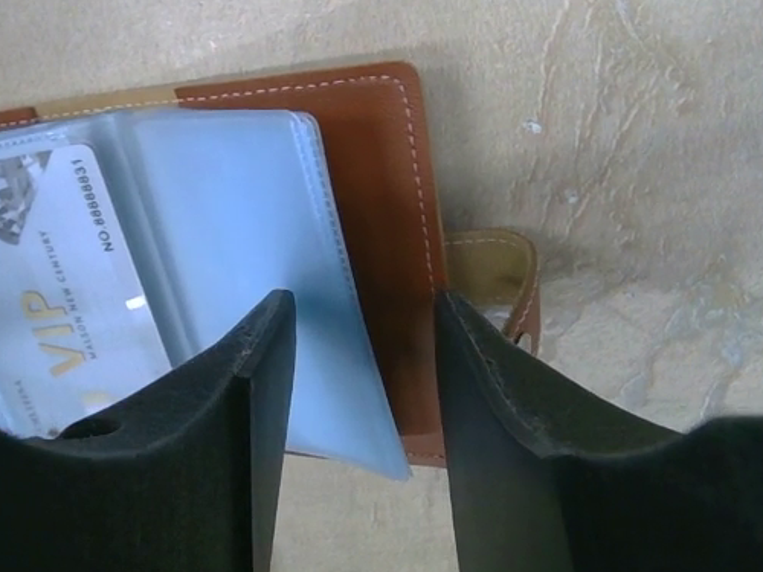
The horizontal offset in the image from the tool tip to the white VIP credit card @ x=9, y=221 is 90 millimeters left.
The gripper's remaining advance to be level with the white VIP credit card @ x=9, y=221 is 26 millimeters.
Along where the gripper points, the separation between its tips and the brown card holder @ x=360, y=99 is 35 millimeters.
